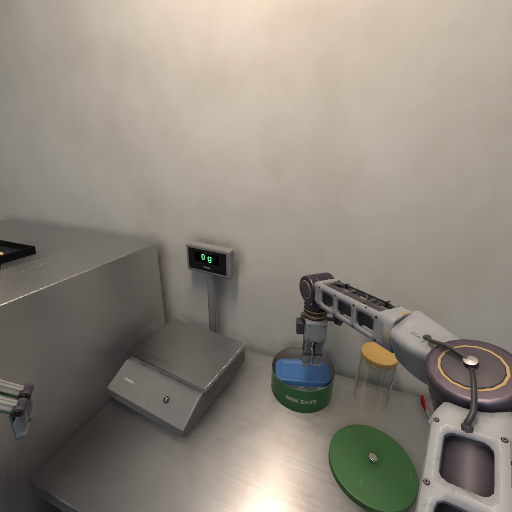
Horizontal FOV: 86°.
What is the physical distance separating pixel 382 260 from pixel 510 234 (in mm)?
286

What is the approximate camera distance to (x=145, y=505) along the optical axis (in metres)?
0.59

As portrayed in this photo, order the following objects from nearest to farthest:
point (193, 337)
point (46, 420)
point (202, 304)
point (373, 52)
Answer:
1. point (373, 52)
2. point (46, 420)
3. point (193, 337)
4. point (202, 304)

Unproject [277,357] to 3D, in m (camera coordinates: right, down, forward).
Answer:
(0.073, 0.343, 0.929)

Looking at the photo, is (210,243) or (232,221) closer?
(232,221)

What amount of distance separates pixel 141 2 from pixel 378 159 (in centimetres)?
81.0

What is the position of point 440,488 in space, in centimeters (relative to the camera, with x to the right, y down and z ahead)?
(17.1, 21.5, 25.4)

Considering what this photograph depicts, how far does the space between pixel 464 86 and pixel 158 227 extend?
96.3 centimetres

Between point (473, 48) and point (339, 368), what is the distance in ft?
3.01

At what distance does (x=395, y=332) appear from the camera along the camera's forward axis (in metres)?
0.44

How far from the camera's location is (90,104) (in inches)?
37.89

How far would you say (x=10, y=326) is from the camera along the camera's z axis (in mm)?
604

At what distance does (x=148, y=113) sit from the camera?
89.4 centimetres

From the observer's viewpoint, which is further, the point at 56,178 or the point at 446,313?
the point at 56,178

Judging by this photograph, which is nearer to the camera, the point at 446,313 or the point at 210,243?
the point at 446,313

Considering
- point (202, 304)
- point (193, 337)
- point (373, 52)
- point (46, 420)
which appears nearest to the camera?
point (373, 52)

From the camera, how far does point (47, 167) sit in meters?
1.13

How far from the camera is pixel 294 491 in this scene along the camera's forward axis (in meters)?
0.62

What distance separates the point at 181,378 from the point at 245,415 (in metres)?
0.21

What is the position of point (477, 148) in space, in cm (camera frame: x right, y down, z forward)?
(50.7, -24.6, 62.8)

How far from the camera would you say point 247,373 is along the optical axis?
948mm

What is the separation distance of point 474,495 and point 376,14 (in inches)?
33.30

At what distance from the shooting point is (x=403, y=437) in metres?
0.74
